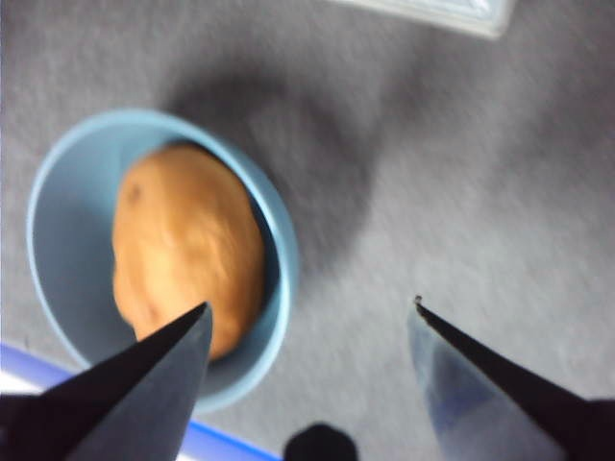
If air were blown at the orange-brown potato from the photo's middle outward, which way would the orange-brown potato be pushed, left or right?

left

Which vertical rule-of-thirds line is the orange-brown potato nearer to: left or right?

left

